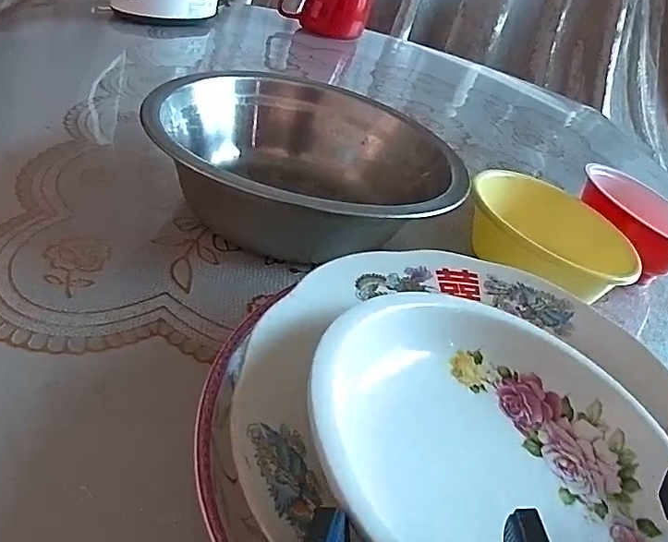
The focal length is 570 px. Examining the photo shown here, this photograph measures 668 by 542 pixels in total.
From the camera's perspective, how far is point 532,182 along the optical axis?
0.361m

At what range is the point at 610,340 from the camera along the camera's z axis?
22.7cm

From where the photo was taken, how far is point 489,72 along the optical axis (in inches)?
33.84

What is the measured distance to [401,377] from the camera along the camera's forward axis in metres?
0.176

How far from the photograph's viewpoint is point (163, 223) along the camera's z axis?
28.0cm

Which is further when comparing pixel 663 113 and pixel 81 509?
pixel 663 113

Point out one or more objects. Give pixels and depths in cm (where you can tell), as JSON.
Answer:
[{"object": "yellow bowl", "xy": [552, 238]}, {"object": "red-rimmed plate", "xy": [210, 432], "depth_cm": 14.6}, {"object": "red bowl", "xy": [644, 220]}, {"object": "red mug", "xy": [330, 3], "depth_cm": 69.7}, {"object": "steel bowl", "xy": [302, 164], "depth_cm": 33.0}, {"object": "larger patterned plate", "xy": [459, 284]}]

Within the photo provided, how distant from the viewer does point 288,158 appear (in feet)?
1.077

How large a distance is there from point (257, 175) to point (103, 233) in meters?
0.097

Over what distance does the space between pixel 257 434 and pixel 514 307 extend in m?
0.133

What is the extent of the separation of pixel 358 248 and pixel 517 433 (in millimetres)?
114

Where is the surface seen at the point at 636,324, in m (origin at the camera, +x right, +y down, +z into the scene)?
(0.197, 0.030, 0.335)

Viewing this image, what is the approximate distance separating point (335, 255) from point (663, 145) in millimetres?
2025

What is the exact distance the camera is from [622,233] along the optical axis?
35.6 centimetres

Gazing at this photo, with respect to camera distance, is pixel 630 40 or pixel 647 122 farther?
pixel 647 122

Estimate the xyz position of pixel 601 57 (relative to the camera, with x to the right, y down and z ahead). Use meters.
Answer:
(0.837, -0.742, 1.636)

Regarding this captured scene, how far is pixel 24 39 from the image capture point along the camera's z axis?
48.9 cm

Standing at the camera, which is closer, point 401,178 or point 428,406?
point 428,406
